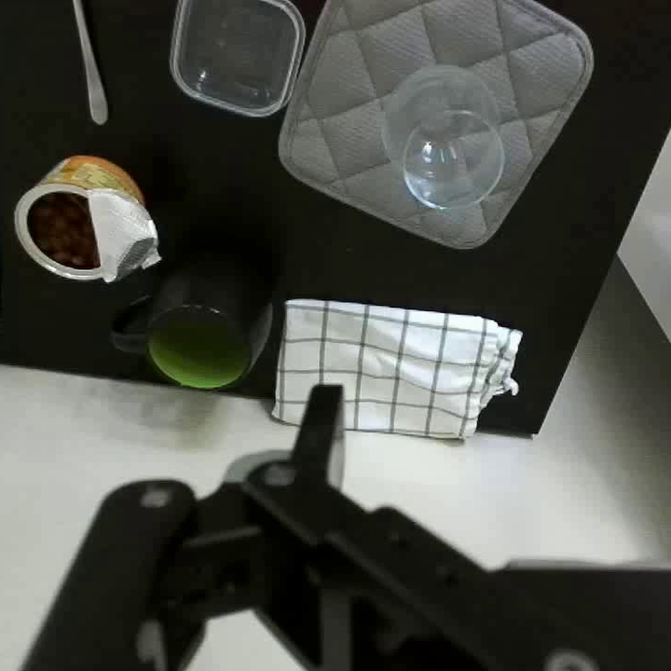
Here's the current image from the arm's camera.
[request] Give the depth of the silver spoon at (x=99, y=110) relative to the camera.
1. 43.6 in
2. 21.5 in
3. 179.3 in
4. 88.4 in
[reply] 2
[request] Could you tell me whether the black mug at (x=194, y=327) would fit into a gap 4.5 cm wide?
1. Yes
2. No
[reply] 2
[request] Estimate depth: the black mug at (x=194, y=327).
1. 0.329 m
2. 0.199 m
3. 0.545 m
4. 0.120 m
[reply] 3
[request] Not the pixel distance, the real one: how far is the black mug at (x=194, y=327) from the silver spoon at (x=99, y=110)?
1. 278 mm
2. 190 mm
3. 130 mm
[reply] 2
